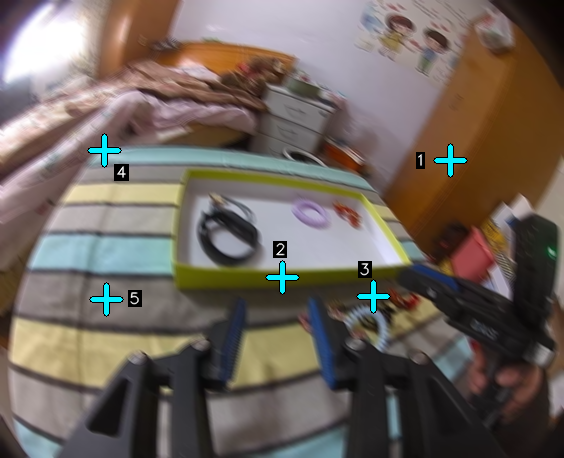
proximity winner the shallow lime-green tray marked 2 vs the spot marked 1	the shallow lime-green tray marked 2
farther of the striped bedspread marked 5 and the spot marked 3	the spot marked 3
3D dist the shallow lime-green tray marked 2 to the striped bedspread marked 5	15.8 cm
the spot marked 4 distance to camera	26.3 cm
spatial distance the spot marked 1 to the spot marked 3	91.8 cm
